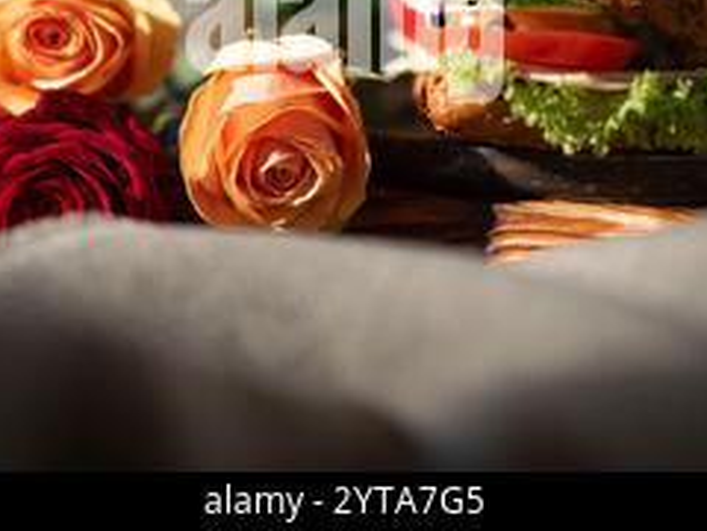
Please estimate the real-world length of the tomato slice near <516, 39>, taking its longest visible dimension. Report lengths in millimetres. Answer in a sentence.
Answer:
I'd say 74 mm.
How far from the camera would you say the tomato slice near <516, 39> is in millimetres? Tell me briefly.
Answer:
Close to 796 mm.
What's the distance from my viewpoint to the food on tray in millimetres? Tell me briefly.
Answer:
Around 789 mm.
